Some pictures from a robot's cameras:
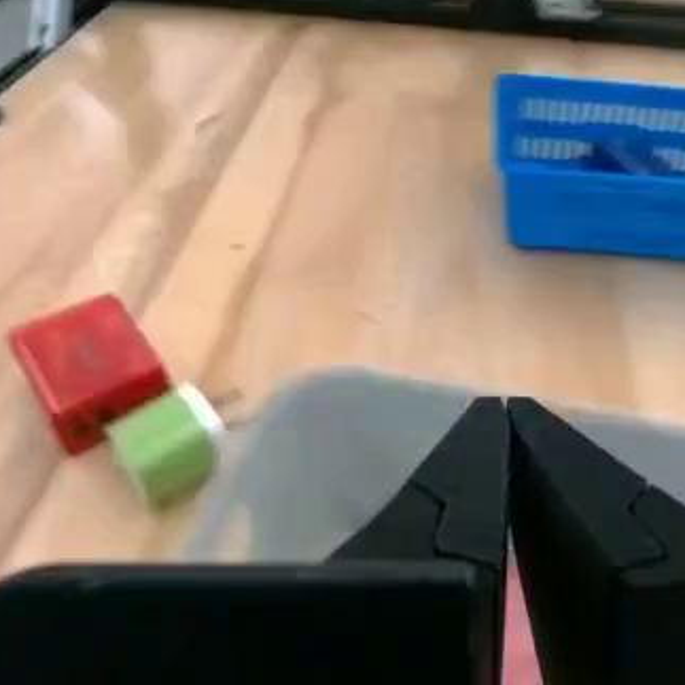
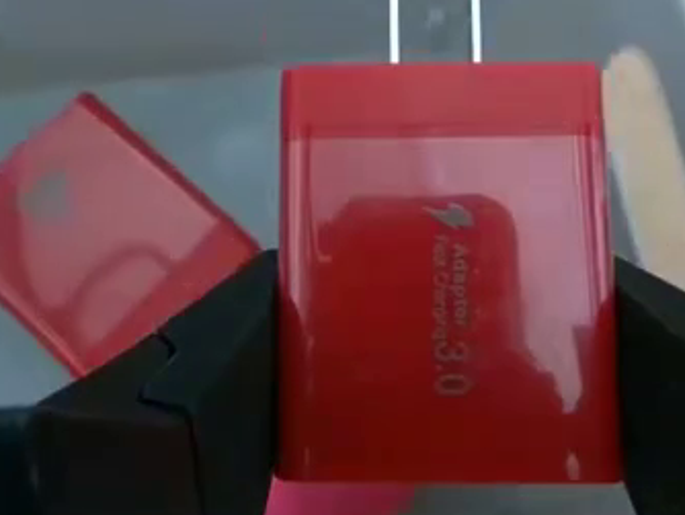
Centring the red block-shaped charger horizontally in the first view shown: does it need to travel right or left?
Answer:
Right
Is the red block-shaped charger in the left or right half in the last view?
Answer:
Right
